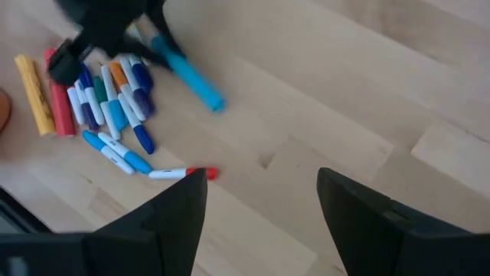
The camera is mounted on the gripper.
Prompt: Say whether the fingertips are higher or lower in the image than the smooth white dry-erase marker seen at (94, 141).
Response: Lower

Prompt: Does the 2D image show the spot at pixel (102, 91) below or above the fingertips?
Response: Above

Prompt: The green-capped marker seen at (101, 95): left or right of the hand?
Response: Left

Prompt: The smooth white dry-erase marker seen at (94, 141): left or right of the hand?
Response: Left

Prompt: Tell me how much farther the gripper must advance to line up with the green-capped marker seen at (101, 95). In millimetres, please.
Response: Roughly 221 mm

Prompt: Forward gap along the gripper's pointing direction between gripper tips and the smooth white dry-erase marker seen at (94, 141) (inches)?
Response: Roughly 7.8 in

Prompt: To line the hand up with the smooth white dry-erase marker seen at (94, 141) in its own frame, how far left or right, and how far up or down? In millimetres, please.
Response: 204 mm left, 60 mm down

